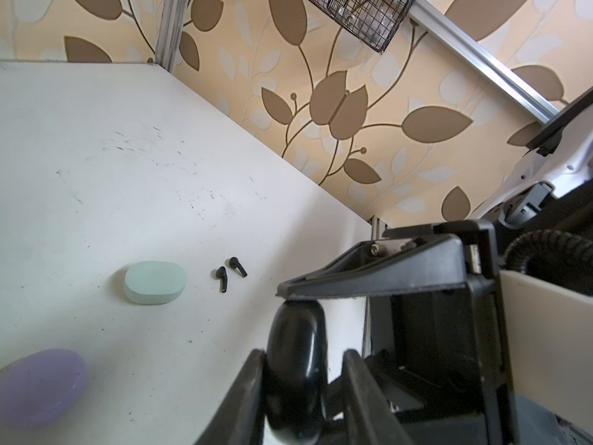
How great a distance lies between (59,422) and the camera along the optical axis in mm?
196

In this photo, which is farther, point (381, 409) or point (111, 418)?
point (111, 418)

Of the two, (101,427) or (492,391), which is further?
(101,427)

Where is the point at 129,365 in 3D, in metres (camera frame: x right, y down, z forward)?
(-0.155, 0.125, 0.238)

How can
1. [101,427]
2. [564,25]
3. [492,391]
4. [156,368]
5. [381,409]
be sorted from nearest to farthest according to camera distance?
[381,409]
[492,391]
[101,427]
[156,368]
[564,25]

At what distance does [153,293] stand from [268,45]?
0.614 metres

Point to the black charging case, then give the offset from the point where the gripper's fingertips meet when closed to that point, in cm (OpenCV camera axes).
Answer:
(297, 347), offset (-0.2, -1.2, -1.1)

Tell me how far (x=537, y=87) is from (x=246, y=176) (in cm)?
64.0

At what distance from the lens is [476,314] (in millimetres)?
104

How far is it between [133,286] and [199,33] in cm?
67.3

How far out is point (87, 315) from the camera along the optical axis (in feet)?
0.810

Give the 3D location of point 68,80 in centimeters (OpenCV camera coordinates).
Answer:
(-40.2, -23.5, 45.3)

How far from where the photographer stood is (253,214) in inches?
18.23

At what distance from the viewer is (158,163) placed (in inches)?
16.79

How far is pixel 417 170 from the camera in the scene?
2.128ft

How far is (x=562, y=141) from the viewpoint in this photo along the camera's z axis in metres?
0.265

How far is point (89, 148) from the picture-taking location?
379 mm

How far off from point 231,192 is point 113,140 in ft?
0.648
